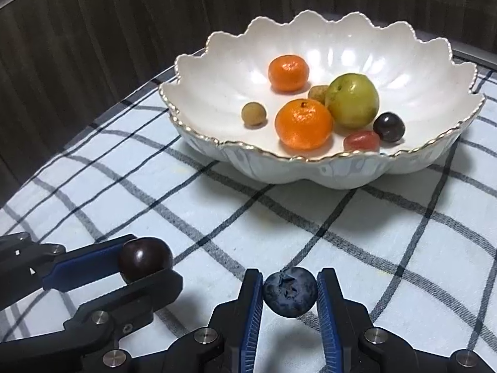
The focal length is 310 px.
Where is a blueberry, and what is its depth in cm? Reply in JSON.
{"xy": [291, 288], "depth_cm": 11.4}
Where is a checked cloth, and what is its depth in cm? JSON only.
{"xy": [493, 250], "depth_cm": 17.3}
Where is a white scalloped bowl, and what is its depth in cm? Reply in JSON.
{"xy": [418, 82], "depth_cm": 28.8}
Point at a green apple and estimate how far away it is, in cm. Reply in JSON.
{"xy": [352, 98], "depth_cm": 23.7}
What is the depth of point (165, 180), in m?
0.254
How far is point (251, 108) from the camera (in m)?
0.273
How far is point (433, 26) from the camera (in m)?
0.570
